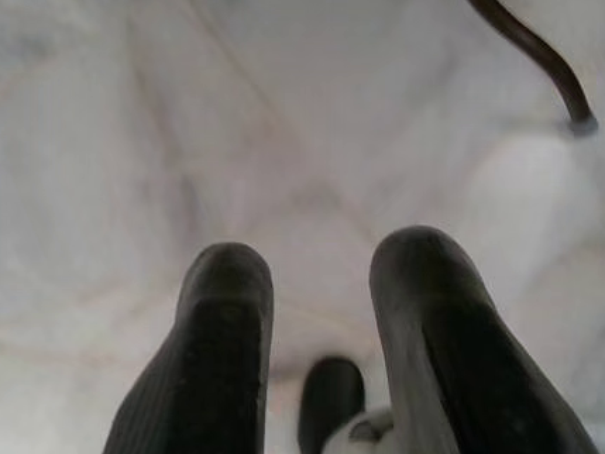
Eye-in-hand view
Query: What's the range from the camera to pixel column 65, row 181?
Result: 652 mm
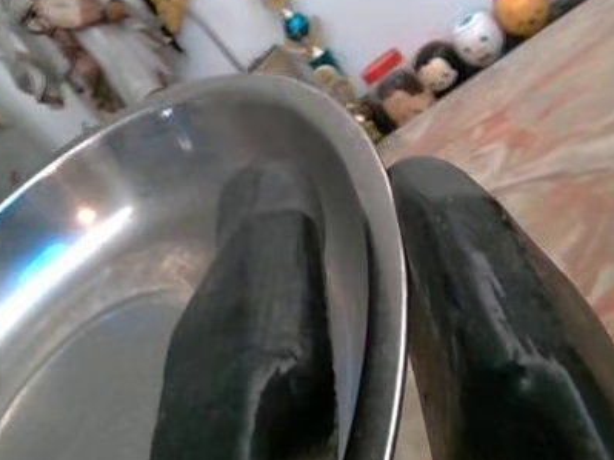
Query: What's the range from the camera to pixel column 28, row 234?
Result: 211 mm
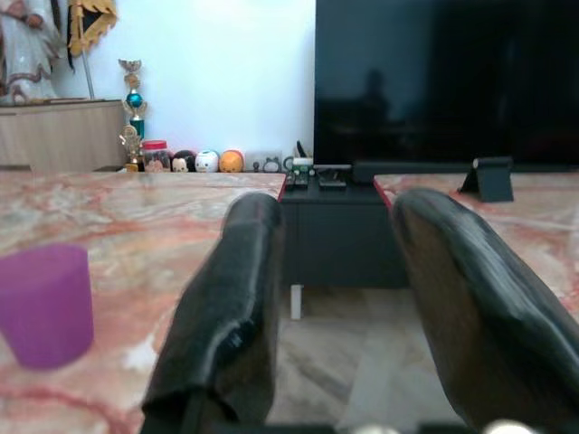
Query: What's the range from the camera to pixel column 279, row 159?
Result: 1645 mm
